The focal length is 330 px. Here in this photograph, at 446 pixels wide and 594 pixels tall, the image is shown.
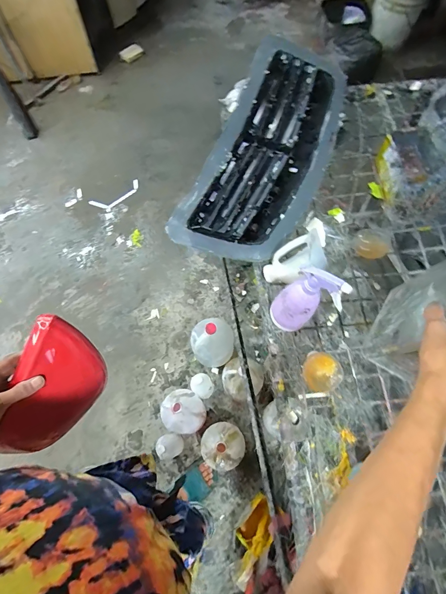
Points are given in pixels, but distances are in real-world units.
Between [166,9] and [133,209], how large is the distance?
1.559 m

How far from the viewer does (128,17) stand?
2131 millimetres

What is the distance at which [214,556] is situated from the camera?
1.152 meters

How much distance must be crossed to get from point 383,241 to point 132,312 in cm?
109.2

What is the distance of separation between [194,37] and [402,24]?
51.11 inches

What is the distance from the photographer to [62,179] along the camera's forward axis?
5.937 ft

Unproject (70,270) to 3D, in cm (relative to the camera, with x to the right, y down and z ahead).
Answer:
(-72.4, -12.4, 158.2)

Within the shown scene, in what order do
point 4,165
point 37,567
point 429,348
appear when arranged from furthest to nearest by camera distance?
point 4,165
point 429,348
point 37,567

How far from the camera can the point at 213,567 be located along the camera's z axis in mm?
1134

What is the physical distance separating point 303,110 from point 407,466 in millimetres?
840

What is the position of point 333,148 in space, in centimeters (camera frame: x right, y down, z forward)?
(28.3, -38.1, 85.1)

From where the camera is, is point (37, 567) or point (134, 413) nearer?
point (37, 567)

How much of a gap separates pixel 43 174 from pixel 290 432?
1.864 m

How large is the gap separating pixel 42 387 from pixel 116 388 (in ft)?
3.227

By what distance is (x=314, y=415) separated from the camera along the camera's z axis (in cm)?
66.0

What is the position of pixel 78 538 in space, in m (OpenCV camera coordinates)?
(-0.124, 0.206, 0.283)

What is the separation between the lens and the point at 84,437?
51.34 inches

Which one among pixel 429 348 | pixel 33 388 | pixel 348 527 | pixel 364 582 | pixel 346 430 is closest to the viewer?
pixel 364 582

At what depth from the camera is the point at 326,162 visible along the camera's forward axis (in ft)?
2.768

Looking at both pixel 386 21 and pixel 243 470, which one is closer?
pixel 243 470

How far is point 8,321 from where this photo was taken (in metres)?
1.499

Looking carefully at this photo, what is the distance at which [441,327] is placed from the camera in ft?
1.265
